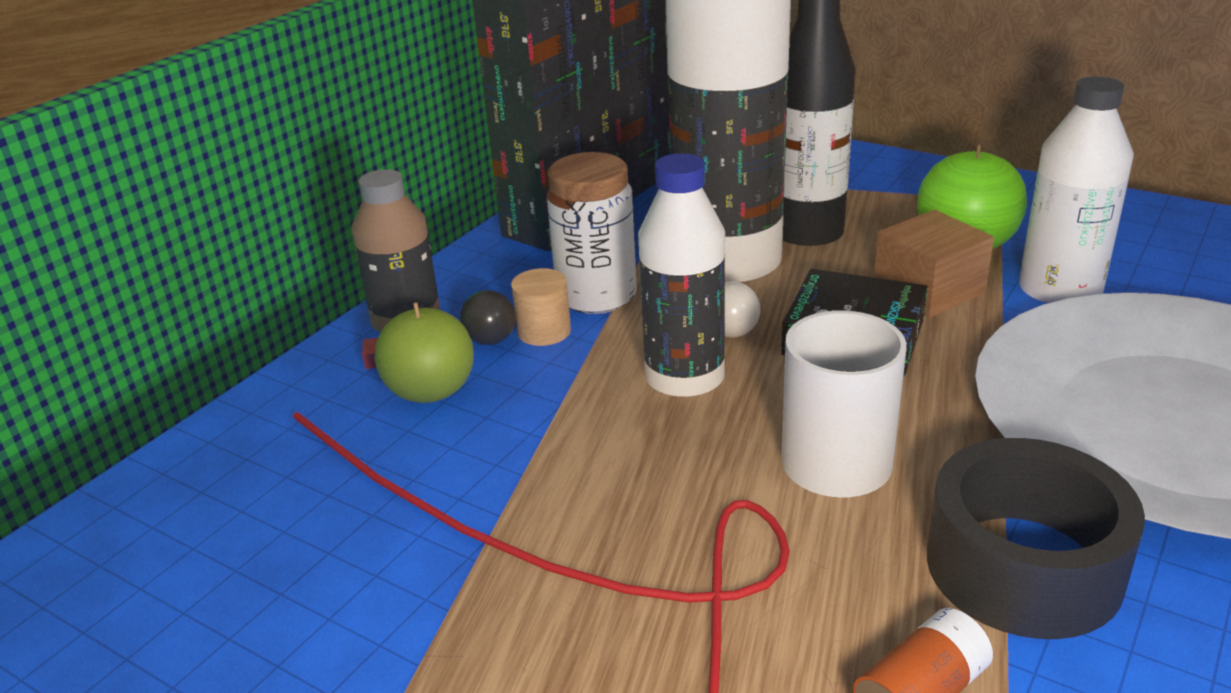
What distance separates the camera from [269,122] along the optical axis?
1.030 m

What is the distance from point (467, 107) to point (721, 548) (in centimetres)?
80.9

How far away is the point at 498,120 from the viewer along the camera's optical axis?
2.858 feet

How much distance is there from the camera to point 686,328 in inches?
27.41

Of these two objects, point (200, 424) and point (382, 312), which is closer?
point (200, 424)

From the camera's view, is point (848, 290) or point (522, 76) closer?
point (848, 290)

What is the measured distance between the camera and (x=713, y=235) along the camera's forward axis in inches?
26.49

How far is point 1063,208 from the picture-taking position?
760 mm

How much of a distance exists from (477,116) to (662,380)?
66.5cm

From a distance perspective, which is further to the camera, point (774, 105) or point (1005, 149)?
point (1005, 149)

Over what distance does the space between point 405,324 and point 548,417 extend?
11.1cm

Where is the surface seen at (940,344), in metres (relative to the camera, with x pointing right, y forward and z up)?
(0.227, 0.762, 0.002)

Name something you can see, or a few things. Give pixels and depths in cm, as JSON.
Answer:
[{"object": "bottle", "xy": [392, 250], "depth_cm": 77.3}]

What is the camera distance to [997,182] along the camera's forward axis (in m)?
0.820

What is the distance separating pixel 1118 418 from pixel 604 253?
357 millimetres

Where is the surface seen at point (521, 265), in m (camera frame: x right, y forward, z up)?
(-0.077, 0.893, 0.067)

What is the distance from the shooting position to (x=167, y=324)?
990mm

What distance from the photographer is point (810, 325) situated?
639 millimetres
